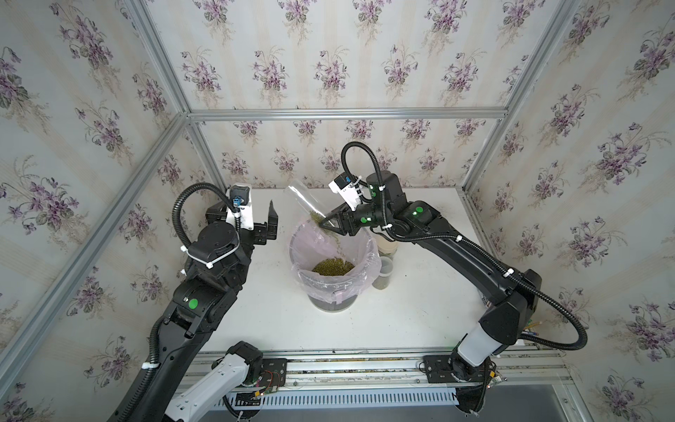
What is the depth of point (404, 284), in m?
0.929
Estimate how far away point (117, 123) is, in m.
0.675
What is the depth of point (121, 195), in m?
0.662
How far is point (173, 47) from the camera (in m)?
0.807
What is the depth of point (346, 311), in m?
0.857
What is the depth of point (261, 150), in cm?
111.3
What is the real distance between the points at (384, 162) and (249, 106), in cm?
61.3
